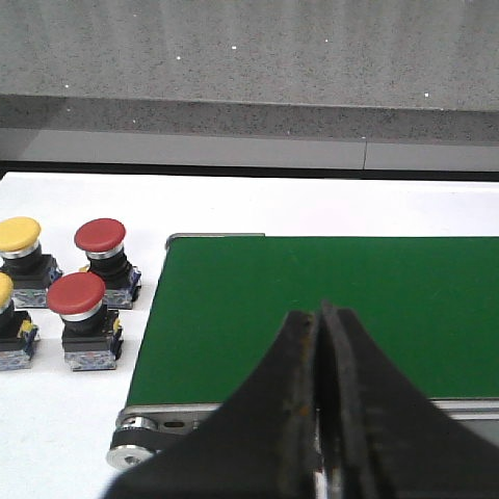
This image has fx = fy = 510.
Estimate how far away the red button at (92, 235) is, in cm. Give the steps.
Real size ≈ 3.7 cm
Edges: (75, 235), (124, 235)
Size in the image = 124 - 75 = 49 px
Depth = focal length × real size / size in the image = 510 × 3.7 / 49 = 38.5 cm
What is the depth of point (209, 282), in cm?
37.5
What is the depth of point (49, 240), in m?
0.503
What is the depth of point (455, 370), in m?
0.325
